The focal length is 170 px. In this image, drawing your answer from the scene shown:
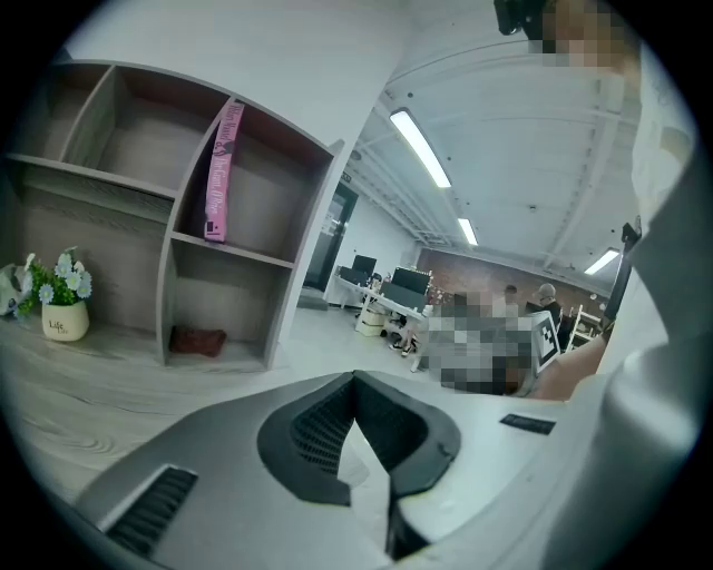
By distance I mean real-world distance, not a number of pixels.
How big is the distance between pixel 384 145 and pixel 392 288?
2258mm

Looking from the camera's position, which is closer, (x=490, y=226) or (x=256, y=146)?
(x=256, y=146)

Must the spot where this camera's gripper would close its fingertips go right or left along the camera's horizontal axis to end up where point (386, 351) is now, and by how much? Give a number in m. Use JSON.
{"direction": "right", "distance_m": 0.443}

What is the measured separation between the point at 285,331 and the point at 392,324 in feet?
9.909

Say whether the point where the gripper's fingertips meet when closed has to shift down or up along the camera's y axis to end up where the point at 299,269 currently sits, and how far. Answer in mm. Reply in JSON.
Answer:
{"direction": "up", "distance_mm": 97}

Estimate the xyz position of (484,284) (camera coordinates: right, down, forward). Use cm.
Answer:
(364.5, 2.6, 421.8)

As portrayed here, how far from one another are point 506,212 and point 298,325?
13.709ft

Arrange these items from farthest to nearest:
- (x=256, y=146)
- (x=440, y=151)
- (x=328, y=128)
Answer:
(x=440, y=151) → (x=328, y=128) → (x=256, y=146)

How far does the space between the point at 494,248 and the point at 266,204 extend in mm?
5483

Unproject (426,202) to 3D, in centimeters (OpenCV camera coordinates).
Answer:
(146.8, -177.2, 329.1)

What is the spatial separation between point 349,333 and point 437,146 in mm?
3205

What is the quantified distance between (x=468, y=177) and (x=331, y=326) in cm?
337.7

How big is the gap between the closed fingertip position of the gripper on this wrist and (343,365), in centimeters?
198.5

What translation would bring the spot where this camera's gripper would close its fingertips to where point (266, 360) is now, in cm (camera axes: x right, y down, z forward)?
(-24.9, 14.9, 27.8)

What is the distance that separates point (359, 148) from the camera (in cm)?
213.5

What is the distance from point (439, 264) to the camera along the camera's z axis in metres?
5.210

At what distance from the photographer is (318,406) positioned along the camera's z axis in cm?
6.3

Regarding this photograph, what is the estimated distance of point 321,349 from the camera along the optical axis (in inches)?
81.27

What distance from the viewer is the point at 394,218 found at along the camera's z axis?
14.344 ft

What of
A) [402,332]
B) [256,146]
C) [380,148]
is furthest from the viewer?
[402,332]

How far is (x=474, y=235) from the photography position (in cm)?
323.9

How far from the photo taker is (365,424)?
0.080 metres

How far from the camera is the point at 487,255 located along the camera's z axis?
14.013 ft

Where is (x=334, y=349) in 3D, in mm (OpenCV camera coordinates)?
(-319, 887, 2170)

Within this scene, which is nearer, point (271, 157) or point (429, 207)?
point (271, 157)

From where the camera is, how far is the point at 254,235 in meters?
0.402
